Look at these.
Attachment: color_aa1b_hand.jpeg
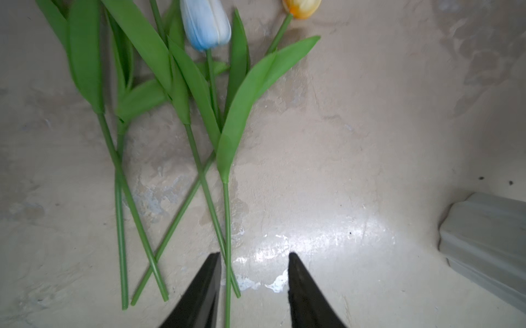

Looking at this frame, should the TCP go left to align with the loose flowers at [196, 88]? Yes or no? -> yes
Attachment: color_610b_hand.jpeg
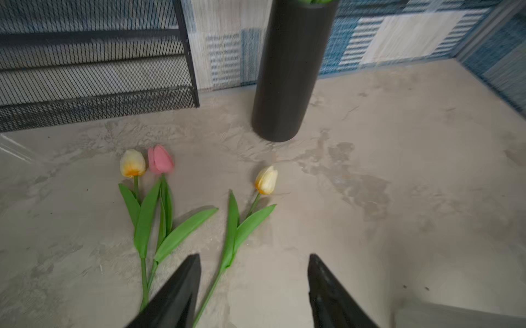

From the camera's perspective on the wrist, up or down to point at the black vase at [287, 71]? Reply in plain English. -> It's up.
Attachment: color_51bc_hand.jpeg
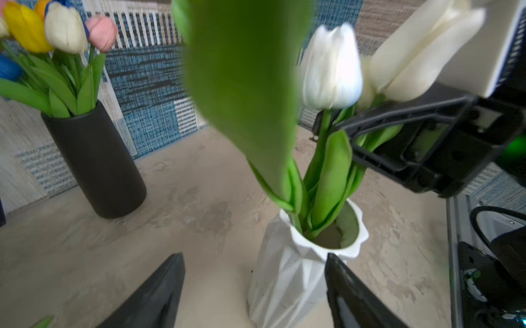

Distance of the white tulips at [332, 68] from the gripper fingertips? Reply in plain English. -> The fingertips are 4.0 in from the white tulips at [332, 68].
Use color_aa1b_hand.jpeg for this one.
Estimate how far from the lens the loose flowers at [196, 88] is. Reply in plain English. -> It's roughly 5.6 in from the lens.
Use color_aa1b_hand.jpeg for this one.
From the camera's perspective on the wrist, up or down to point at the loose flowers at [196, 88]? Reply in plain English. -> The answer is up.
